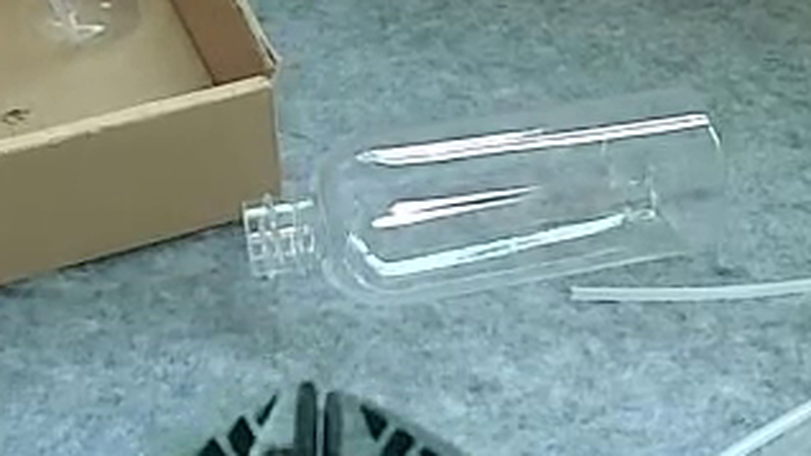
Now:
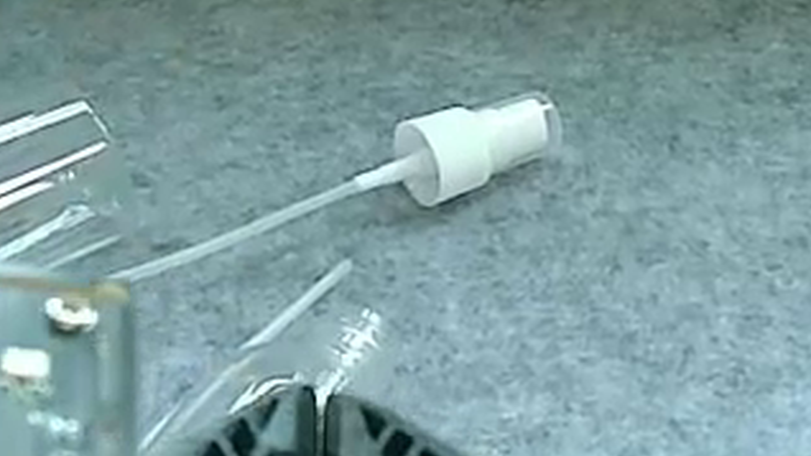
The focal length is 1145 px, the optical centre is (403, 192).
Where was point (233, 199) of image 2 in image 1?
[800, 243]
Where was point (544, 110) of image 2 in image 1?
out of view
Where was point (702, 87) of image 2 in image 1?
out of view
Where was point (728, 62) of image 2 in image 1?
out of view
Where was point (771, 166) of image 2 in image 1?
out of view
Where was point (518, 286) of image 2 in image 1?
out of view
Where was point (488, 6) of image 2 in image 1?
out of view
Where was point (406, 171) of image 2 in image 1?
out of view
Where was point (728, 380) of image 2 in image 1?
out of view
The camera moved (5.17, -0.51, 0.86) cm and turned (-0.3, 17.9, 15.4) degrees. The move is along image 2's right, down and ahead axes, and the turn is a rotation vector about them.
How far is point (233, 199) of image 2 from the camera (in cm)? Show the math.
In image 1: (800, 243)
Lens distortion: small
With the camera's turn undone = (800, 243) rotated by (0.3, -17.9, -15.4) degrees = (430, 179)
Disparity in x = 430 - 233 = 197 px
Pixels from centre = 430 - 403 = 27 px
Depth = (focal length × move right - pixels from centre × move ahead) / disparity = (1145 × 5.17 - 27 × 0.86) / 197 = (5919.65 - 23.22) / 197 = 5896.43 / 197 = 29.9 cm
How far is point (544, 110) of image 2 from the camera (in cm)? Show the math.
In image 1: out of view, so can't triangulate
Depth by eye ≈ 30.6 cm
